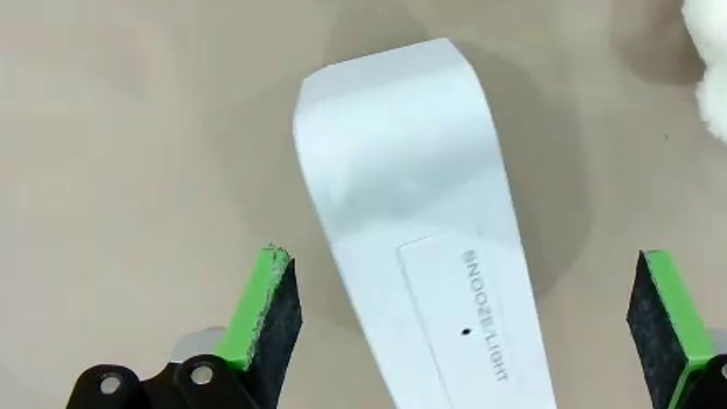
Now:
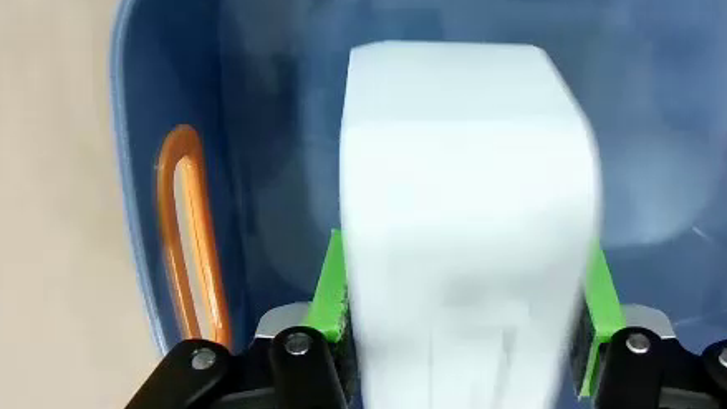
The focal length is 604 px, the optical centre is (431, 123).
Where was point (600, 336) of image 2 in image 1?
on the gripper
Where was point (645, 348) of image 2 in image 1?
on the gripper
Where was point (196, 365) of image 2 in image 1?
on the gripper
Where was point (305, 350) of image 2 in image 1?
on the gripper
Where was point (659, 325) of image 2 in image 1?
on the gripper
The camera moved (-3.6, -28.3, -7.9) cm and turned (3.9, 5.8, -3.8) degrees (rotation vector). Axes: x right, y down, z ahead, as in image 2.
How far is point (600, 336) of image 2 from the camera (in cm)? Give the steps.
In image 1: it moves with the camera, so can't triangulate
Depth ≈ 11.1 cm
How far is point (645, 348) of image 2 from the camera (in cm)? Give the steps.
In image 1: it moves with the camera, so can't triangulate
Depth ≈ 10.2 cm
